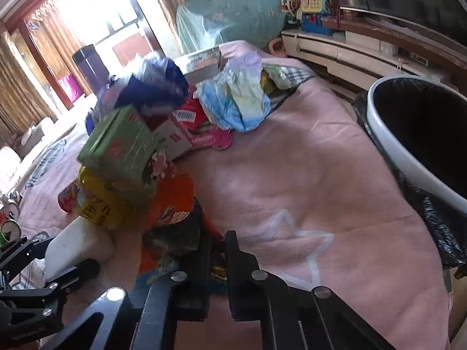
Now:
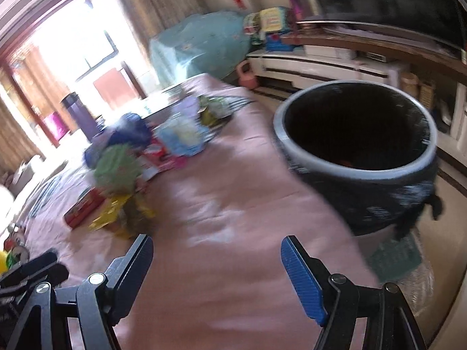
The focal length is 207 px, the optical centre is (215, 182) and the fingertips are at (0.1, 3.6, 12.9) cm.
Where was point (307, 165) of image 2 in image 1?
[424, 183]
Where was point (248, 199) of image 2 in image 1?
[340, 217]
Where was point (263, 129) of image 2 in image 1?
[347, 115]
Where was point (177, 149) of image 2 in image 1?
[226, 118]
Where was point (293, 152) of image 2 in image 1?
[401, 158]
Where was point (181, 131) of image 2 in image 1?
[237, 94]
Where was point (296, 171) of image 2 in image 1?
[404, 186]
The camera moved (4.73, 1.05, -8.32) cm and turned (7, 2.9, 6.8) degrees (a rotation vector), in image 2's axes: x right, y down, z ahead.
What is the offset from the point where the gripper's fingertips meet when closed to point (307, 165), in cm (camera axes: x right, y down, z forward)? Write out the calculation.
Match in image 1: (424, 183)
Lens distortion: too large to triangulate
Depth: about 17.0 cm
Right of the camera: about 8.2 cm
Down from the camera: about -1.5 cm
Offset = (right, down, depth) - fingertips = (8.2, -1.5, 17.0) - (0.1, 3.6, 12.9) = (8.1, -5.1, 4.1) cm
Would the fingertips close on that exact spot? no
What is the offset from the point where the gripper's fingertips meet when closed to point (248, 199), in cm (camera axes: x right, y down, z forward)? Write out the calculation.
Match in image 1: (340, 217)
Lens distortion: too large to triangulate
Depth: about 19.8 cm
Right of the camera = (x - centre x) * depth / focal length = (248 - 215) * 19.8 / 207 = 3.2 cm
Down from the camera = (y - centre y) * depth / focal length = (199 - 182) * 19.8 / 207 = 1.6 cm
Offset = (right, down, depth) - fingertips = (3.2, 1.6, 19.8) - (0.1, 3.6, 12.9) = (3.1, -2.0, 6.9) cm
Would the fingertips close on that exact spot? no
